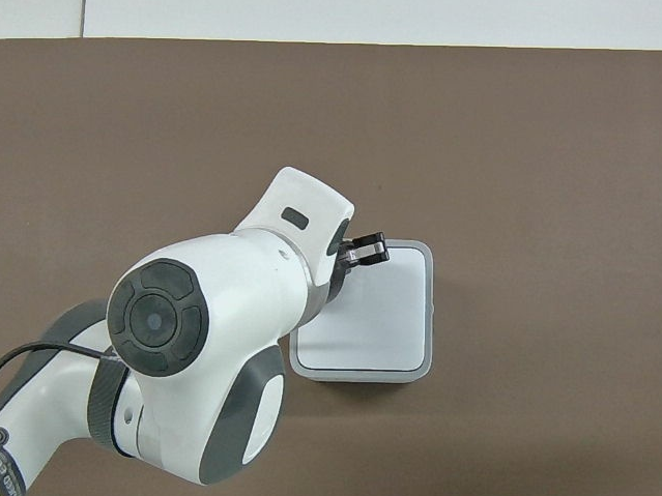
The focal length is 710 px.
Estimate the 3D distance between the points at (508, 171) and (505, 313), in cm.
18.2
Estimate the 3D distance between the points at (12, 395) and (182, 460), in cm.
12.5
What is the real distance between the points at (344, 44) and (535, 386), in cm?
50.6
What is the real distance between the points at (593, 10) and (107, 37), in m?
0.642
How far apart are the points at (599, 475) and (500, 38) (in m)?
0.575
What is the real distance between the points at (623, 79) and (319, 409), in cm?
58.0
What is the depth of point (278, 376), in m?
0.514
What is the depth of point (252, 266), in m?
0.474
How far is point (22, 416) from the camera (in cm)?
47.7
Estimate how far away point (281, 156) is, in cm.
90.4
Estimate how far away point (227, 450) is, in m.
0.489
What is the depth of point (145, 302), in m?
0.433
